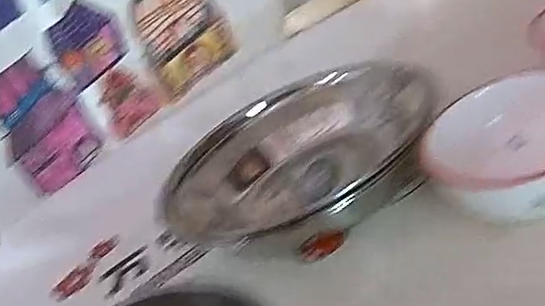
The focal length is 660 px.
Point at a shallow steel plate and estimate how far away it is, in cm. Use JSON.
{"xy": [296, 156], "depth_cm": 39.8}
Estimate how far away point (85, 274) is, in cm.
40.7
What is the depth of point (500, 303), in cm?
25.5
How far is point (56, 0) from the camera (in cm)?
48.1
